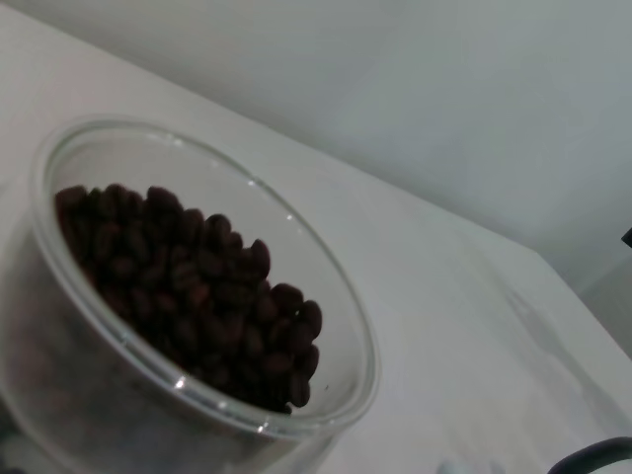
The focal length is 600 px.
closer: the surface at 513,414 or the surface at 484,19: the surface at 513,414
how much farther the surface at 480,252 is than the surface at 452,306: 17.3 cm
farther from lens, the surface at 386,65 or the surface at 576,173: the surface at 576,173
